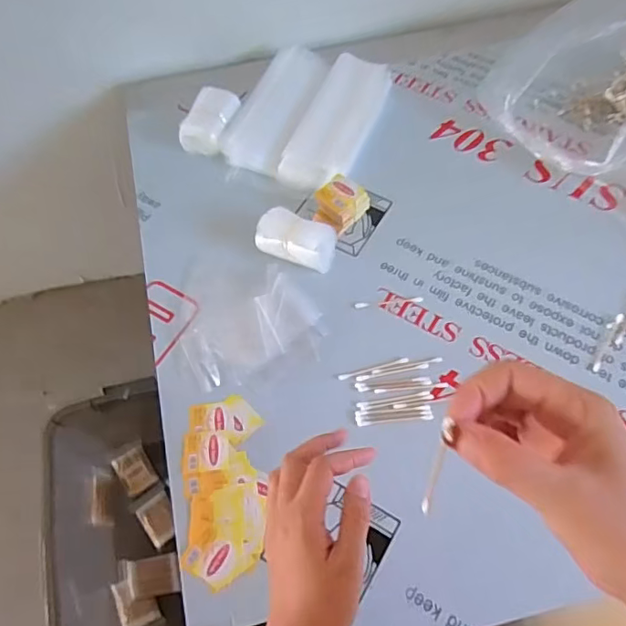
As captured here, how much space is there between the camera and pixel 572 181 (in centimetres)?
64.1

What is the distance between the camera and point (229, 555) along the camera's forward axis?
47.6 centimetres

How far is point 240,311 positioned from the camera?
1.881ft

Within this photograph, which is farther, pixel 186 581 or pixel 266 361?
pixel 266 361

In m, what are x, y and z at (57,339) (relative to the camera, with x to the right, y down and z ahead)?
(-0.489, 0.052, 1.046)

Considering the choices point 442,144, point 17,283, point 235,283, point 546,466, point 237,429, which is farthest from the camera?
point 17,283

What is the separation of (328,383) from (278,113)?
35.0 centimetres

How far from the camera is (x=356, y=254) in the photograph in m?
0.613

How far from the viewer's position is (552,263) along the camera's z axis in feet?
1.973

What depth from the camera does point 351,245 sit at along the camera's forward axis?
61.7 centimetres

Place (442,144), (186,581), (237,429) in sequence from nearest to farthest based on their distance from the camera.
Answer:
1. (186,581)
2. (237,429)
3. (442,144)

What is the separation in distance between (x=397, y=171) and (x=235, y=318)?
27.0cm

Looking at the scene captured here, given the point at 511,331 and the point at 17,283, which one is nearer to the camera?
the point at 511,331

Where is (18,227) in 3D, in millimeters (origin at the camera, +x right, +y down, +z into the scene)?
(-556, -161, 1031)

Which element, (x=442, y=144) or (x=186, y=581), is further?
(x=442, y=144)

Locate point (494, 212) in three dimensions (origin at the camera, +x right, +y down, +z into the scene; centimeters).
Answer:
(21.2, -11.8, 63.8)

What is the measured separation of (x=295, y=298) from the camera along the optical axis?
0.579 m

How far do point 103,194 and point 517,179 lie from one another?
0.786 metres

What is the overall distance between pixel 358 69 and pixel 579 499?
619mm

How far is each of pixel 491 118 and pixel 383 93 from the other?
140mm

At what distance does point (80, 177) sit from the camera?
3.450 feet

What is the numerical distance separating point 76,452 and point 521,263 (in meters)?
0.720

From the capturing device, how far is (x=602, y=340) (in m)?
0.555
